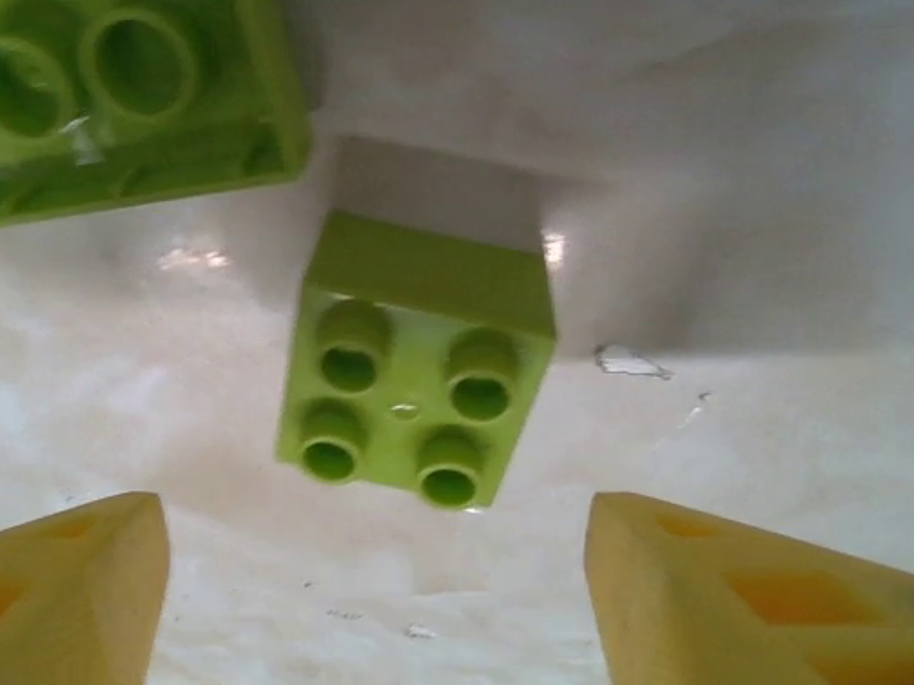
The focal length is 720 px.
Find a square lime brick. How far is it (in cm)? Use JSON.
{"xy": [423, 341], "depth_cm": 8.6}
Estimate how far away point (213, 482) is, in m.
0.134
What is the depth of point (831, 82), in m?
0.084
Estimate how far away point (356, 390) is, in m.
0.087
